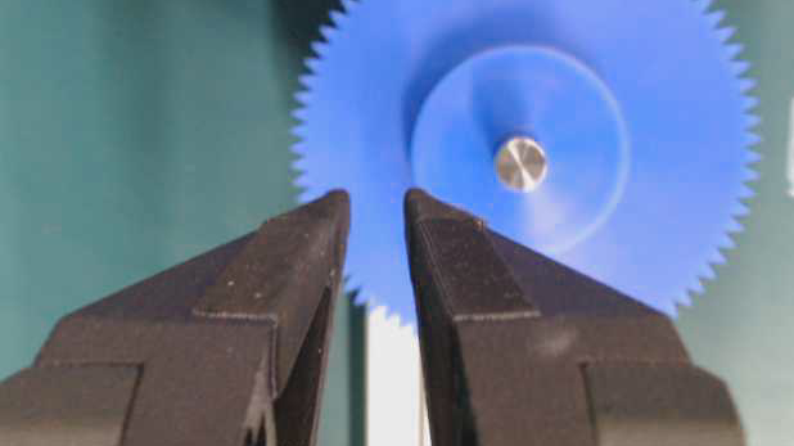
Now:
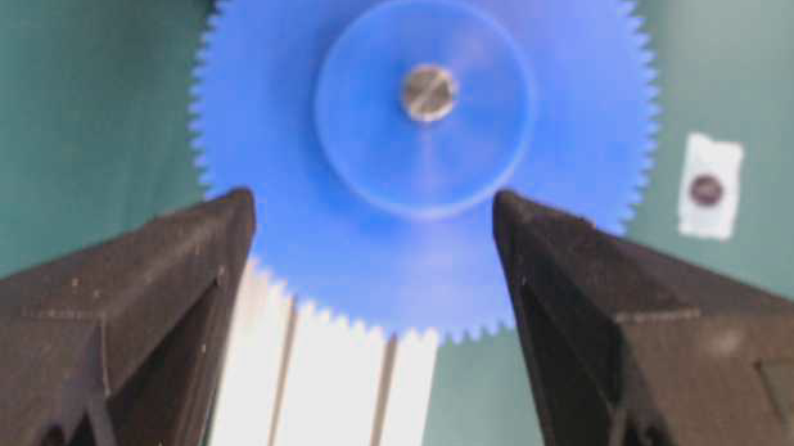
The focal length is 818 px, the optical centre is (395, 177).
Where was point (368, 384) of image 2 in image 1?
hidden
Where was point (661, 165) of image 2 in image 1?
[768, 141]
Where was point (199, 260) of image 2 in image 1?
on the gripper
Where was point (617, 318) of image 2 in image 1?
on the gripper
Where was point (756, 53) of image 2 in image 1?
out of view
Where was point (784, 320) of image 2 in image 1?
on the gripper
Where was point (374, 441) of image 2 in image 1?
hidden
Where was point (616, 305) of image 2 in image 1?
on the gripper
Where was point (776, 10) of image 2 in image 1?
out of view
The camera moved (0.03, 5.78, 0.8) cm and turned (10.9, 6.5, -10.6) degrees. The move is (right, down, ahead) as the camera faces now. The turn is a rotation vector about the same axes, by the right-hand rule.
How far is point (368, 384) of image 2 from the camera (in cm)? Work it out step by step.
In image 1: hidden, so can't triangulate
Depth ≈ 23.9 cm
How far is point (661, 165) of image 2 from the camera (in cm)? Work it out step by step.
In image 1: (768, 141)
Lens distortion: small
With the camera's turn undone = (768, 141) rotated by (-10.9, -6.5, 10.6) degrees = (653, 354)
Disparity in y = 354 - 165 = 189 px
Pixels from centre = 354 - 177 = 177 px
Depth = (focal length · move down - pixels from centre · move ahead) / disparity = (818 · 5.78 - 177 · 0.8) / 189 = (4728.04 - 141.6) / 189 = 4586.44 / 189 = 24.3 cm
